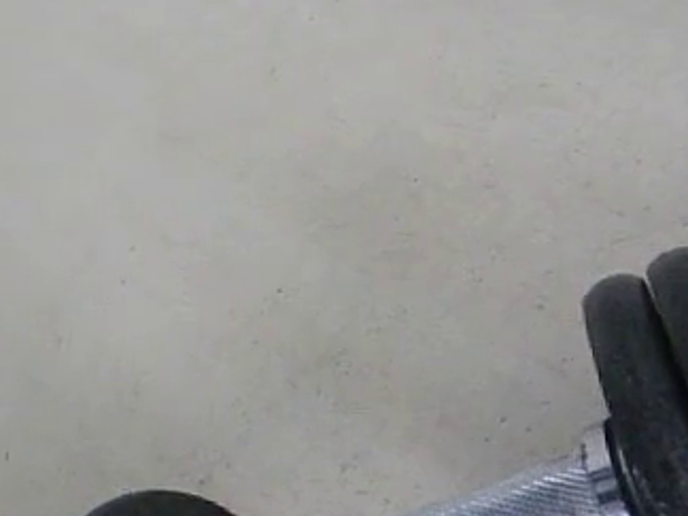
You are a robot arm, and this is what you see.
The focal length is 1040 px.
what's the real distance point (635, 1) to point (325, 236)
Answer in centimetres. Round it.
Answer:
15 centimetres
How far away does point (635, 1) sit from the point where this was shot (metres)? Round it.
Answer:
0.39 metres
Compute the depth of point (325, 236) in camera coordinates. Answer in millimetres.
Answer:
418 millimetres
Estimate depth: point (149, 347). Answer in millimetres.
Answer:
444 millimetres
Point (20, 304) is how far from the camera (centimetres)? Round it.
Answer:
51 centimetres
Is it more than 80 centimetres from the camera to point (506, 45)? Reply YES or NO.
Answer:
NO
